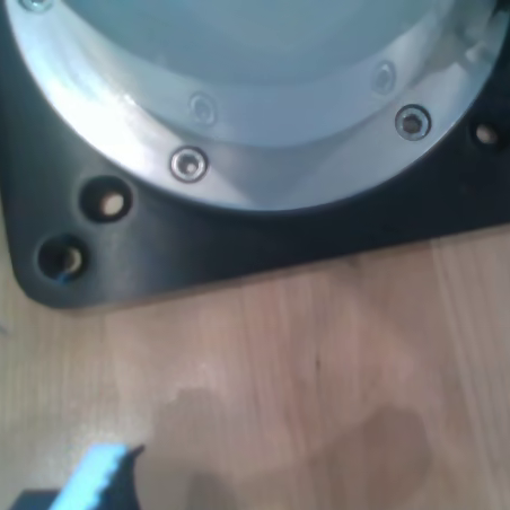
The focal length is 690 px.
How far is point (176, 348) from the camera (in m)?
0.171
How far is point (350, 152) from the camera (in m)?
0.144
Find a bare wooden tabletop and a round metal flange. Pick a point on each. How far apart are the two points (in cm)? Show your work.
Bare wooden tabletop: pixel (361, 361), depth ~ 17.3 cm
Round metal flange: pixel (270, 91), depth ~ 10.2 cm
Gap across the image ~ 5.1 cm
Depth gap = 17.3 - 10.2 = 7.1 cm
Distance = sqrt(gap across the image**2 + depth gap**2) = sqrt(5.1**2 + 7.1**2) = 8.7 cm
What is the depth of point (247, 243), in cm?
15.9
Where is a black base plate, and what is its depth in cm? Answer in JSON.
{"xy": [326, 225], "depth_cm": 15.8}
